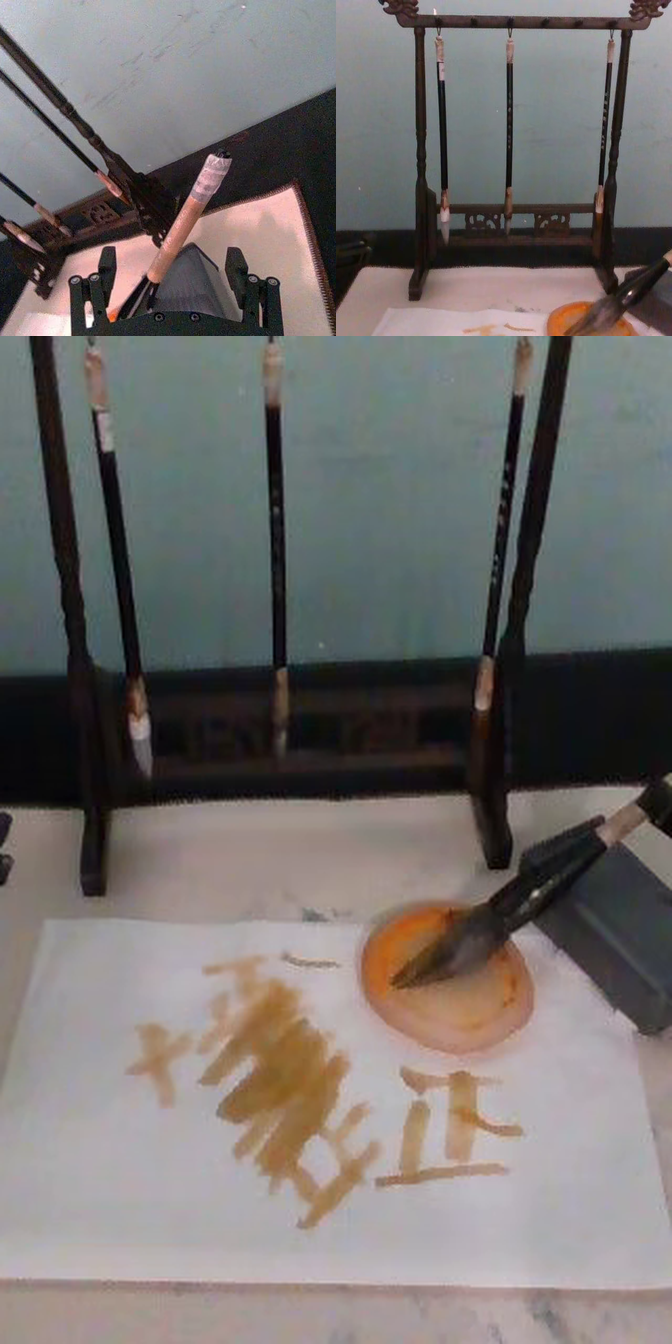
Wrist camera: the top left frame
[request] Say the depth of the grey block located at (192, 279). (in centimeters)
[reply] 23 centimeters
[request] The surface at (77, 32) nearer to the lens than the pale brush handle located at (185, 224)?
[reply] nope
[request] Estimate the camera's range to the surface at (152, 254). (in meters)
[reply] 0.35 meters
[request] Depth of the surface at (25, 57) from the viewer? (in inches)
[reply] 9 inches
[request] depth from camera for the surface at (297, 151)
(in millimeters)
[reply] 329 millimeters
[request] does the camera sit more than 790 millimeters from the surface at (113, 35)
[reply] nope
